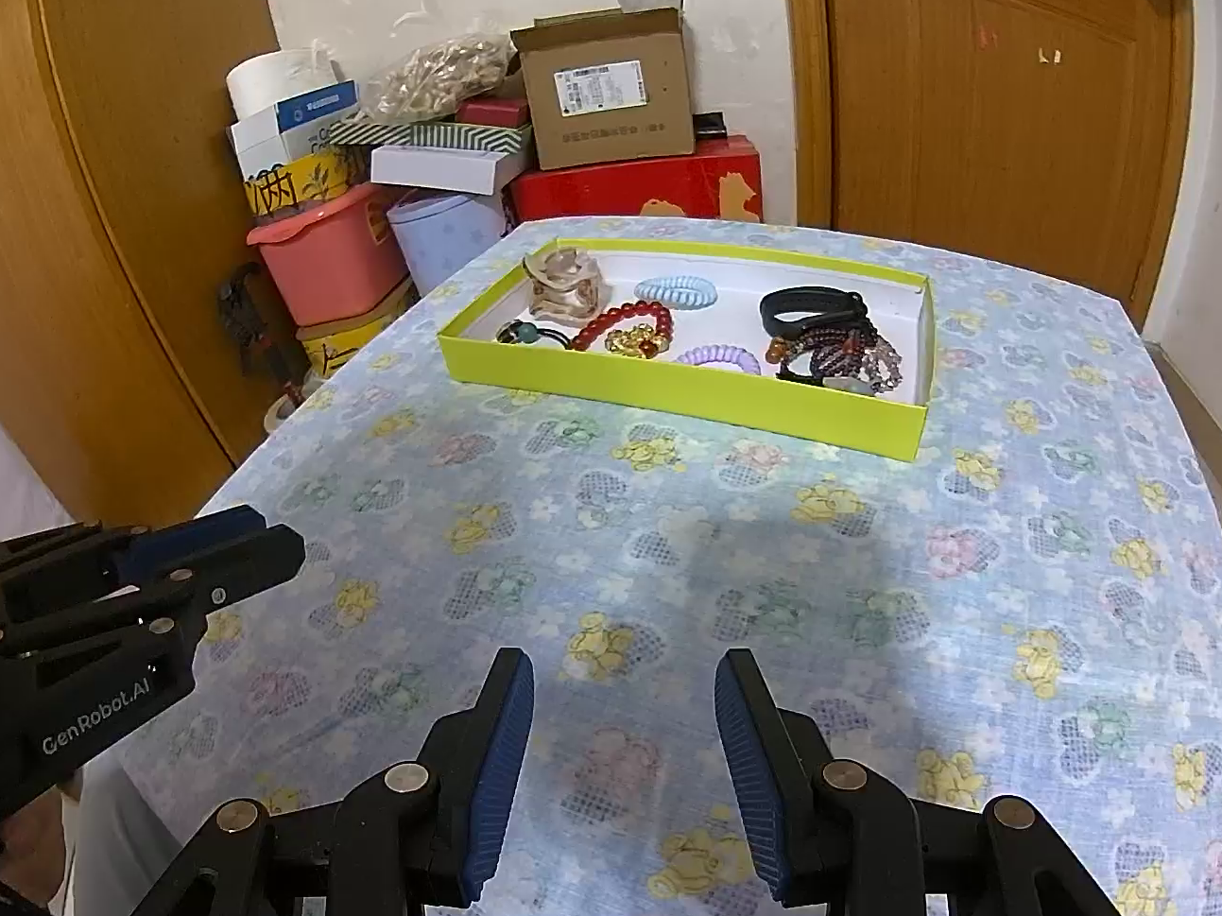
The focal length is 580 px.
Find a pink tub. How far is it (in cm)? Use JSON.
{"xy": [332, 258], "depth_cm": 78.6}
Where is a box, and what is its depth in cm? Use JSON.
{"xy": [605, 79], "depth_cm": 68.1}
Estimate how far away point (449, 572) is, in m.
0.25
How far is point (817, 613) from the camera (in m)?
0.21
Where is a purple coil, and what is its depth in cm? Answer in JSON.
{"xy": [720, 353], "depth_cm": 32.0}
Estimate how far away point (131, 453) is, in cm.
62.0
